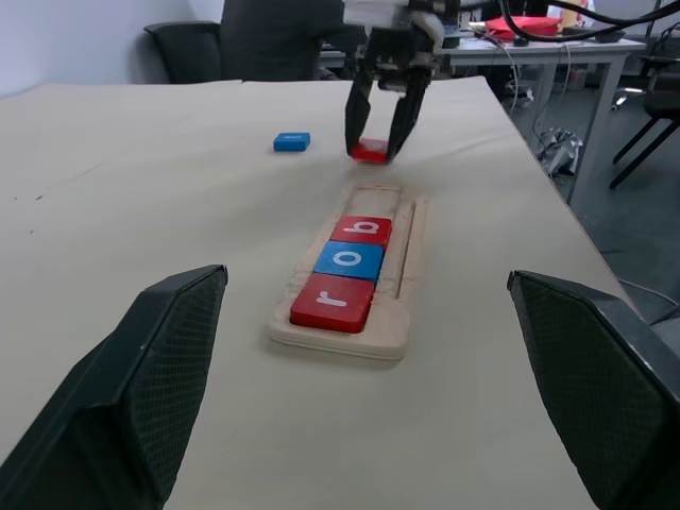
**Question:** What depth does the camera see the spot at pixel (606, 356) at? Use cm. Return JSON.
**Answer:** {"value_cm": 6.7}

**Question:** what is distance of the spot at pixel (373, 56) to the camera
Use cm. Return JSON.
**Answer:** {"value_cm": 31.8}

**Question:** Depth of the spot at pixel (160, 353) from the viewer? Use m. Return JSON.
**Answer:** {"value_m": 0.066}

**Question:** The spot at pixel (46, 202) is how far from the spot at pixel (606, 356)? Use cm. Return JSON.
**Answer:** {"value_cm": 38.6}

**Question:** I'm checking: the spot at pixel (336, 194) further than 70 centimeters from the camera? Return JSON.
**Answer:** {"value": false}

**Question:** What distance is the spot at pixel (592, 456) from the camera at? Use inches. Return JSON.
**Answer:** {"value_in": 2.8}

